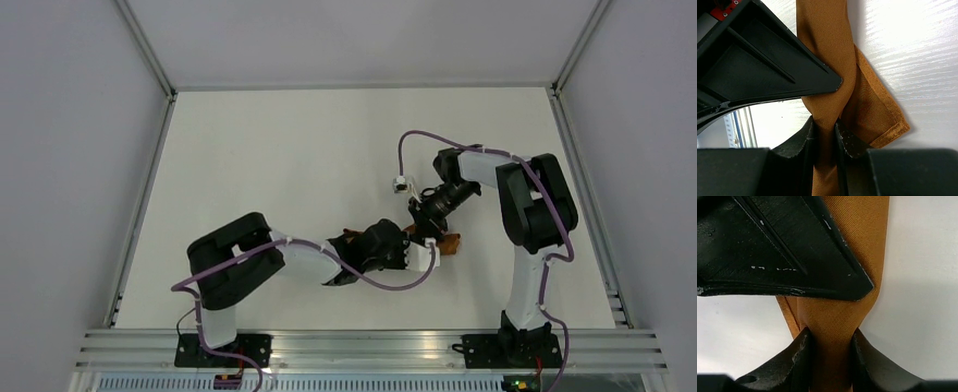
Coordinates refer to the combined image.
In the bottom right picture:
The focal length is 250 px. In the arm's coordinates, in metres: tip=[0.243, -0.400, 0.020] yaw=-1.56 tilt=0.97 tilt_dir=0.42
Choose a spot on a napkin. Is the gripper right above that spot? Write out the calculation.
Napkin: pixel (848, 224)
Spot straight below the gripper: (838, 329)
Gap right in the picture ~ 0.022 m
Gap up in the picture ~ 0.058 m
Picture right, in the arm's axes = (cos(yaw), sin(yaw)) = (cos(-1.56), sin(-1.56)) = (0.011, -1.000)
Picture up, in the arm's axes = (-sin(yaw), cos(yaw)) = (1.000, 0.011)
Move = gap right * picture right + gap up * picture up = 0.022 * (0.011, -1.000) + 0.058 * (1.000, 0.011) = (0.058, -0.021) m
New position = tip + move = (0.243, -0.400) + (0.058, -0.021) = (0.301, -0.421) m
Distance to move = sqrt(0.058**2 + (-0.021)**2) = 0.062 m
Lined up (within 0.02 m)? 0.062 >= 0.02, so no
